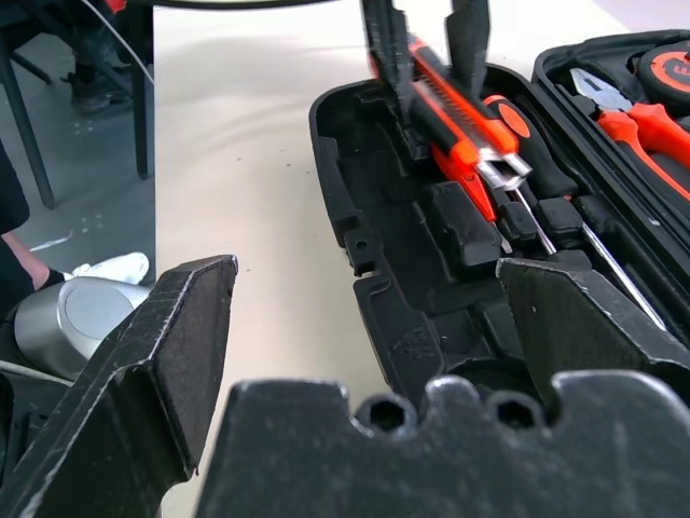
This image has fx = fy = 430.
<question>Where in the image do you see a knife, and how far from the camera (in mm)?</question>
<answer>x=453, y=107, 228 millimeters</answer>
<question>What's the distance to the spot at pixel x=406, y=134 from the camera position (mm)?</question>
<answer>252</answer>
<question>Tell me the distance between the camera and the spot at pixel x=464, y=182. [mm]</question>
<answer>226</answer>
